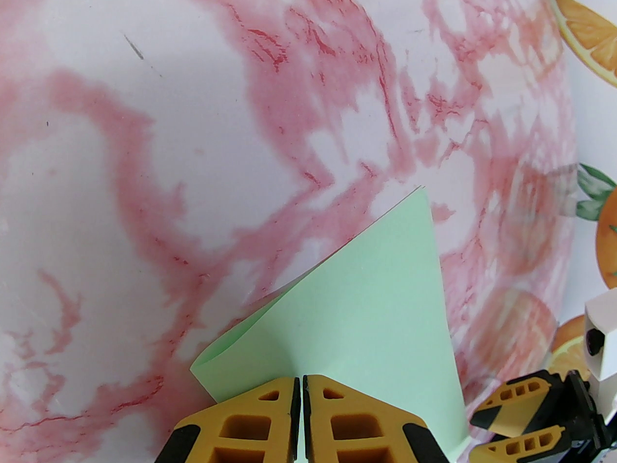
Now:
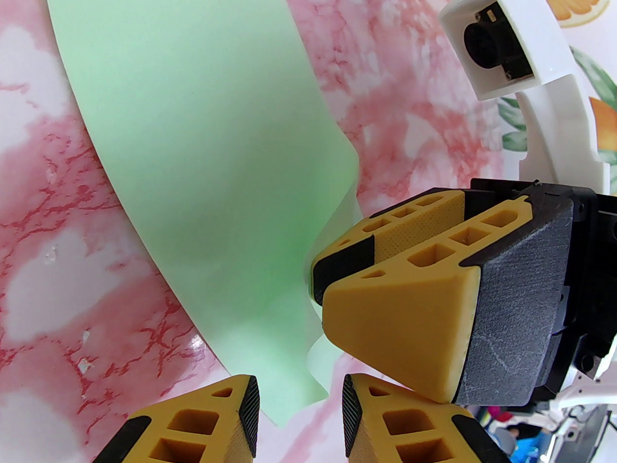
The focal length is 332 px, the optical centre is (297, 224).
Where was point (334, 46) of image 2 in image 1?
[468, 286]
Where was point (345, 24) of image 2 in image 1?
[480, 251]
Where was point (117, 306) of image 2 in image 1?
out of view
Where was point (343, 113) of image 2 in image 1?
[459, 342]
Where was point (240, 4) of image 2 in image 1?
[403, 311]
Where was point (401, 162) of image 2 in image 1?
[490, 339]
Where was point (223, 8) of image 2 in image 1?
[389, 326]
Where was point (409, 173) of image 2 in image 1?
[495, 342]
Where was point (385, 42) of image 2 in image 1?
[506, 235]
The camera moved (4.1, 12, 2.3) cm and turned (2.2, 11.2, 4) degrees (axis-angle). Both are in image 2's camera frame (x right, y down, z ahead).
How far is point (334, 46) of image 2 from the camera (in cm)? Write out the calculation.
Same point in image 1: (468, 286)
Lens distortion: too large to triangulate
Estimated depth: about 14.2 cm
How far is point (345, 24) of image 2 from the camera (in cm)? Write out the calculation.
Same point in image 1: (480, 251)
Lens distortion: too large to triangulate
Estimated depth: about 14.8 cm
